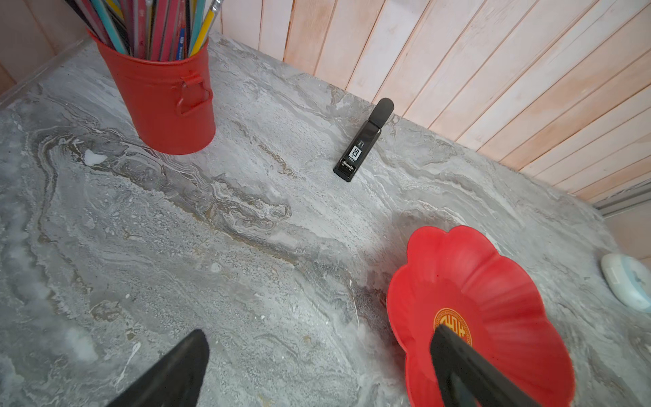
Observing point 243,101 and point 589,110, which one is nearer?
point 243,101

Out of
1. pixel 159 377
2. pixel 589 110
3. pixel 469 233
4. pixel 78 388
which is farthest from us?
pixel 589 110

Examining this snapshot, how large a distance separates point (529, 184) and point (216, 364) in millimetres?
695

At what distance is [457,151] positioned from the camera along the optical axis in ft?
1.62

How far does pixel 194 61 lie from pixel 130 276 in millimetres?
200

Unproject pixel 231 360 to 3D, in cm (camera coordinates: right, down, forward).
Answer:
(-8.3, 13.3, 21.6)

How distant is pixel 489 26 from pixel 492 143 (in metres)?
0.25

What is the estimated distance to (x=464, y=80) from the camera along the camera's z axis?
44.1 centimetres

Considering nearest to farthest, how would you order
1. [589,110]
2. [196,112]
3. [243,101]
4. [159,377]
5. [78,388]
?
[159,377] → [78,388] → [196,112] → [243,101] → [589,110]

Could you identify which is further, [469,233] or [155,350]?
[469,233]

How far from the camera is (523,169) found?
58.2cm

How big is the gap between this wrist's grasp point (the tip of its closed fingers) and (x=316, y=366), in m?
0.17

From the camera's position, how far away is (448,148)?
0.49 metres

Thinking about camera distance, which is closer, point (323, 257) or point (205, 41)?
point (205, 41)

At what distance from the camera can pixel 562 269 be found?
0.44m

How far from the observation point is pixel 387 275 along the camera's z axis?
1.009ft

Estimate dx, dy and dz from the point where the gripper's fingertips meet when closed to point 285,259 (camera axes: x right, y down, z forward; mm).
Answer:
(-40, 5, 179)

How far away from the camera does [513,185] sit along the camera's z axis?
51.1cm

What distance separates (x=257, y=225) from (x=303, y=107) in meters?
0.22

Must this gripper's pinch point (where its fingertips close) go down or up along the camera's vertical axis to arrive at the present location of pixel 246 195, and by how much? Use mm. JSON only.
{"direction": "up", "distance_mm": 67}

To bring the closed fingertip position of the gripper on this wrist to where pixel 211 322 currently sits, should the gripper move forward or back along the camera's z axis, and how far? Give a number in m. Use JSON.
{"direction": "forward", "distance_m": 0.130}

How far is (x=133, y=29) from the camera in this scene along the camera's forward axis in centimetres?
17.4

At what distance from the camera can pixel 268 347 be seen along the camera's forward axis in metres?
0.23

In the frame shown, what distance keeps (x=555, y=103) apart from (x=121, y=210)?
73.2 centimetres

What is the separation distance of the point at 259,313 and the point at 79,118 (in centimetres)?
29.9

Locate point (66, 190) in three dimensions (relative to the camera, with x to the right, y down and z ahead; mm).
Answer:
(-259, -18, 233)

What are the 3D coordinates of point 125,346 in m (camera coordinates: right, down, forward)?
(-0.167, 0.111, 0.197)
